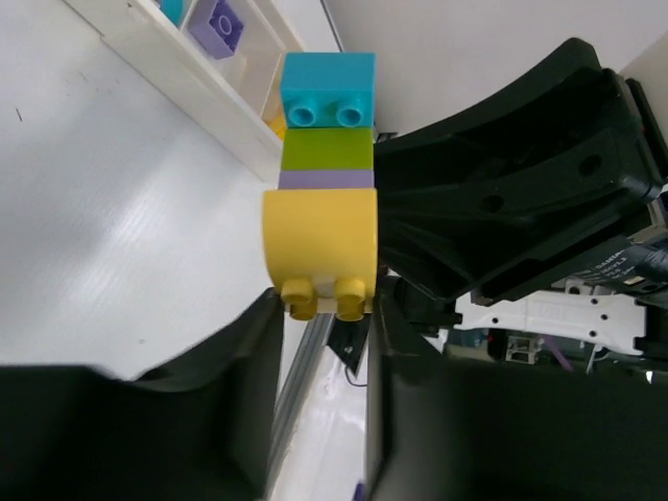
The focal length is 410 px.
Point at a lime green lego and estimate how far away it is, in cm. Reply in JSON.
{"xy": [309, 148], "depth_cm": 14.1}
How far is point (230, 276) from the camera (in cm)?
36.9
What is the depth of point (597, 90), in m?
0.154
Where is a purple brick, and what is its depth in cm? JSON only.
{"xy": [214, 25], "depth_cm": 30.3}
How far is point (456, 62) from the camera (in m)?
0.558
